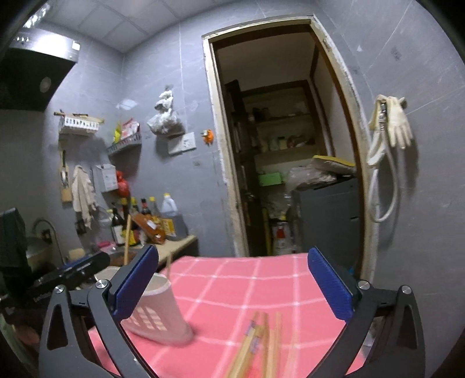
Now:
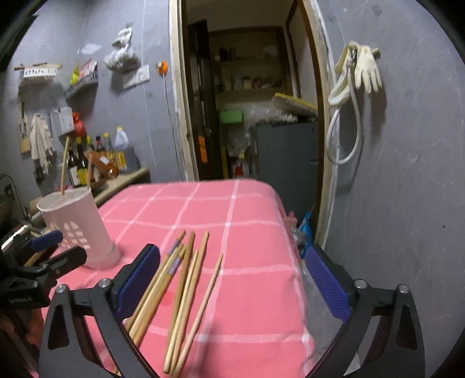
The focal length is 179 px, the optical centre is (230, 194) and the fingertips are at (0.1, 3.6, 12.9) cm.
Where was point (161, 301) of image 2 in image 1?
[247, 376]
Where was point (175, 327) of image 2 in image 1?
out of view
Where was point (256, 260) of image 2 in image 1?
[327, 334]
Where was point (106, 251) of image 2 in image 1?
[181, 332]
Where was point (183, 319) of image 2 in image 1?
out of view
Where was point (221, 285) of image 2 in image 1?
[299, 358]
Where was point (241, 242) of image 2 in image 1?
[311, 319]
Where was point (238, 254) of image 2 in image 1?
[311, 331]
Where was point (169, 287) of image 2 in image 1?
[253, 363]
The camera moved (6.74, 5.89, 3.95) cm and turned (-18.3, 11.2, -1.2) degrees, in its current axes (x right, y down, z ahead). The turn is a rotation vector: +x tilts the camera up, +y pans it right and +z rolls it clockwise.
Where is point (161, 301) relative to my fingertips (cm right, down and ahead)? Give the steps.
Same point in image 1: (247, 376)
Lens distortion: too large to triangulate
Depth ≈ 18.0 cm
Right of the camera ≈ -8.6 cm
Down from the camera ≈ 13.2 cm
Offset = (right, down, depth) − fingertips = (-8.6, 13.2, 18.0) − (0.1, 3.6, 12.9) = (-8.7, 9.6, 5.1) cm
Between the fingers? no
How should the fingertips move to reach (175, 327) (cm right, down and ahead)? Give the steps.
Same point in image 1: out of view, so can't triangulate
Depth ≈ 14.2 cm
Right of the camera ≈ -5.8 cm
Down from the camera ≈ 14.0 cm
Offset = (right, down, depth) − fingertips = (-5.8, 14.0, 14.2) − (0.1, 3.6, 12.9) = (-5.9, 10.4, 1.3) cm
Between the fingers? no
